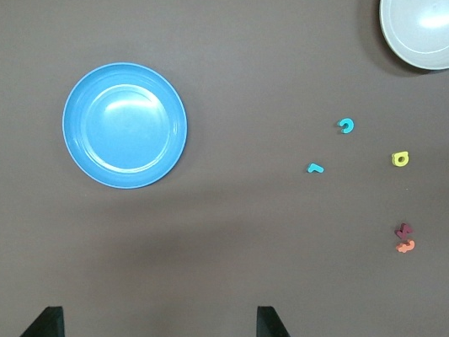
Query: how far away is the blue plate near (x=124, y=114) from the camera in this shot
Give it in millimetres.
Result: approximately 533 mm
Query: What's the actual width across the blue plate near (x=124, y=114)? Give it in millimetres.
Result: approximately 197 mm
